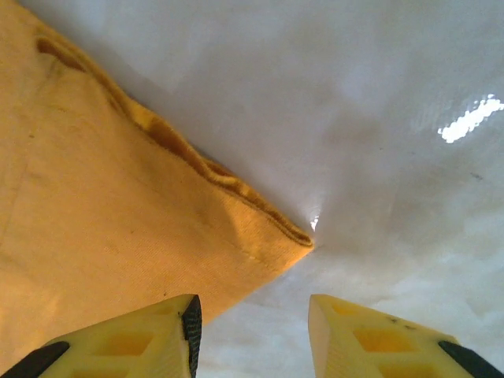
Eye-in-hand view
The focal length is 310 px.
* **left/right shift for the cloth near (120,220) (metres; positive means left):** 0.05
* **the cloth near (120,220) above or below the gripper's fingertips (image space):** above
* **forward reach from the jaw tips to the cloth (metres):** 0.03
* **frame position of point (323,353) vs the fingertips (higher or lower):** lower
